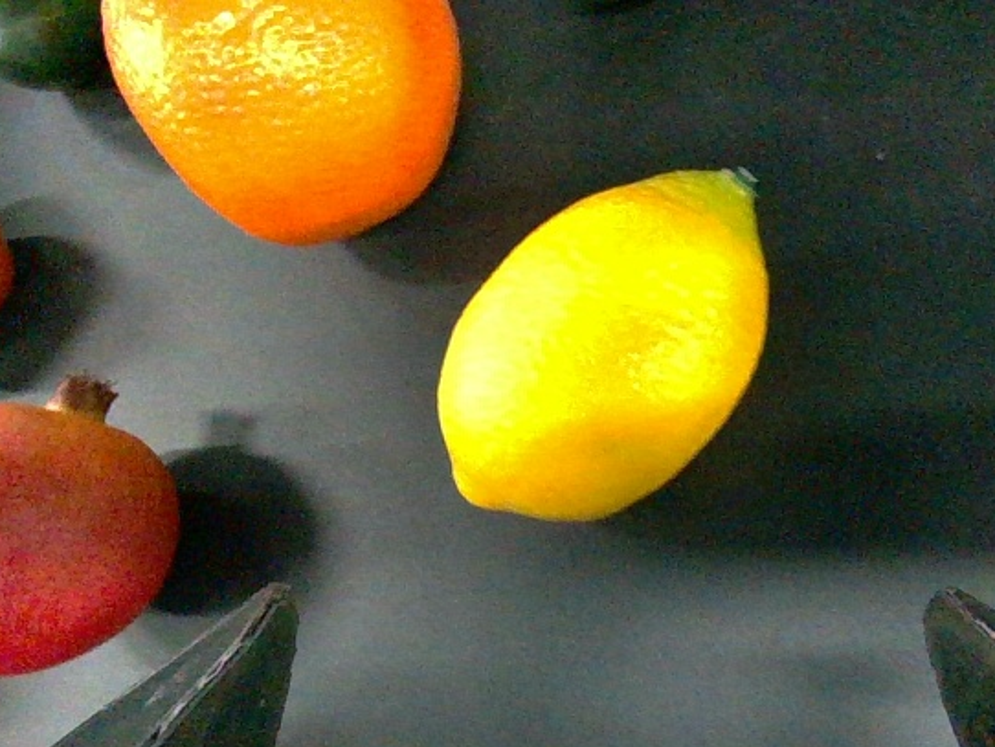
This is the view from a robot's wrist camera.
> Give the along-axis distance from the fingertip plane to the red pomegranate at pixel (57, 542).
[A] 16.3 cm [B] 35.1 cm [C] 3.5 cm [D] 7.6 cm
D
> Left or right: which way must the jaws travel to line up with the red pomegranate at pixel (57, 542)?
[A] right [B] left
B
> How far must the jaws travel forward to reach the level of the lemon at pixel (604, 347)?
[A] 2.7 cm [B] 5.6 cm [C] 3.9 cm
B
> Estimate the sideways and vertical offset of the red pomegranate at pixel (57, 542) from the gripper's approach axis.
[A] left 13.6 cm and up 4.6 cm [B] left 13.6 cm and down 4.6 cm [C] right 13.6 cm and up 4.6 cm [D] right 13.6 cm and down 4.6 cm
B
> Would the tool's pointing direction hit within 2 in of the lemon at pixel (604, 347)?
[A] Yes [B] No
A
